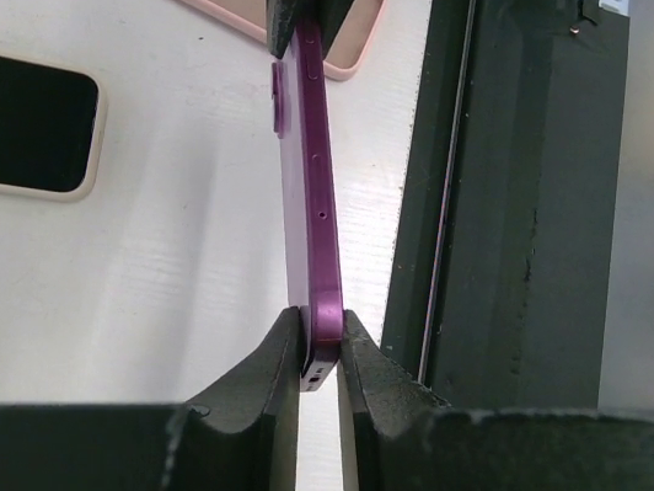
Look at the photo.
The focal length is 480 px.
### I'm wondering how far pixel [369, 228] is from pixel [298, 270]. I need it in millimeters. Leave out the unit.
172

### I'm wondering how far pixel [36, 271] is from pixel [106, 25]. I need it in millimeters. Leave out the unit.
150

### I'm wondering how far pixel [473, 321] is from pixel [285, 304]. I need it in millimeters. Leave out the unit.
127

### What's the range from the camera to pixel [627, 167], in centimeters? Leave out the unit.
36.9

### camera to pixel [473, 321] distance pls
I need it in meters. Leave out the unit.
0.320

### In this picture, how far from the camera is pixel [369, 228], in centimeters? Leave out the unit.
31.4

